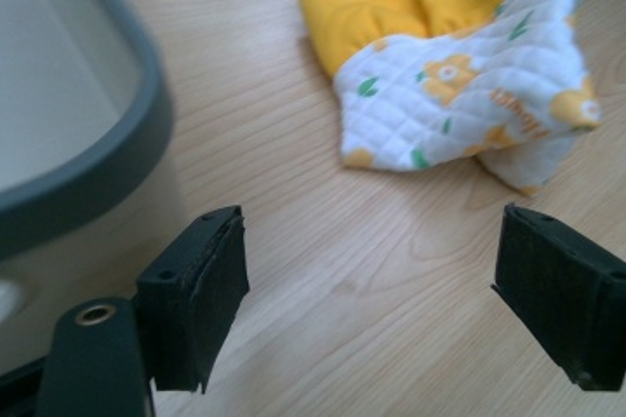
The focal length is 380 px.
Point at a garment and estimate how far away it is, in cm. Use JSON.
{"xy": [458, 89], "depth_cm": 17.9}
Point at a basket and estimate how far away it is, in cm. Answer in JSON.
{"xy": [70, 165], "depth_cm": 7.5}
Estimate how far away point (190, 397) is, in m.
0.137
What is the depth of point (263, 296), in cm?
15.9
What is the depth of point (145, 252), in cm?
16.2
